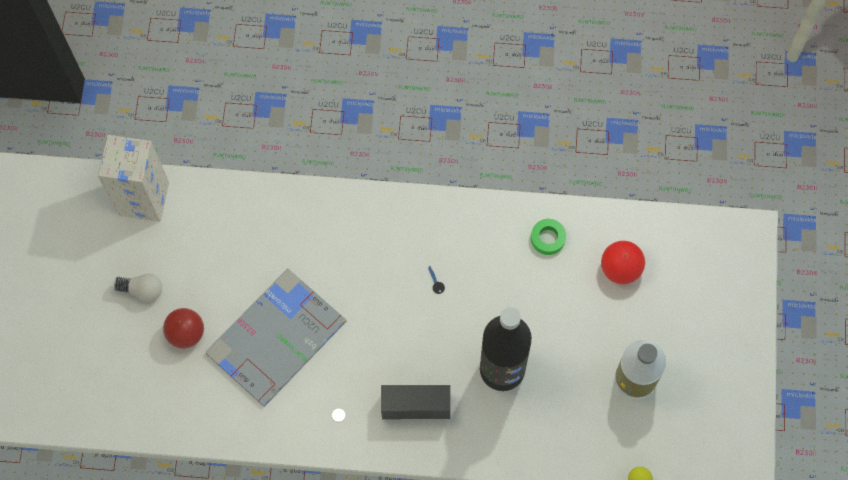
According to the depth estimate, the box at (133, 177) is two hundred fifty-eight centimetres from the camera.
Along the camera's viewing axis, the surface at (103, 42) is three hundred seventy-four centimetres out.
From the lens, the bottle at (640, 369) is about two hundred fifty-two centimetres away.
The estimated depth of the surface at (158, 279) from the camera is two hundred sixty-eight centimetres.
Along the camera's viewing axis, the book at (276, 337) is two hundred sixty-seven centimetres out.
